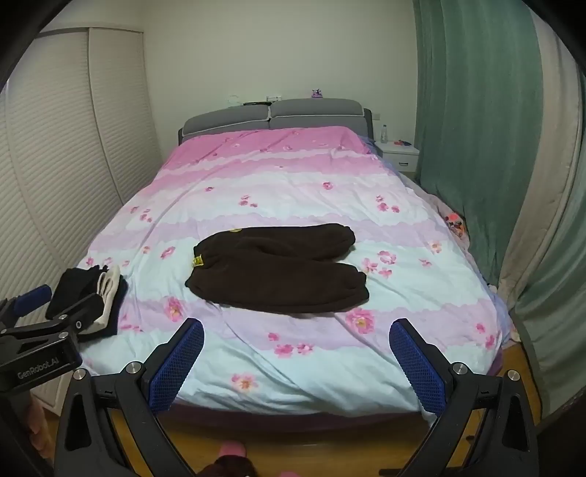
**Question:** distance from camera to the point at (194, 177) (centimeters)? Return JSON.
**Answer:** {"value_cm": 123.9}

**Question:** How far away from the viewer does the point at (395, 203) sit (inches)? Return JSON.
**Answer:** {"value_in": 33.3}

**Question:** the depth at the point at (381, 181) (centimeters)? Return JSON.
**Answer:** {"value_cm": 98.1}

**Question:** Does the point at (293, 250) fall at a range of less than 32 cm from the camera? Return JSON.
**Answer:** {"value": false}

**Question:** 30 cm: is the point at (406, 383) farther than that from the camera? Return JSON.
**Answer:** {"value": true}

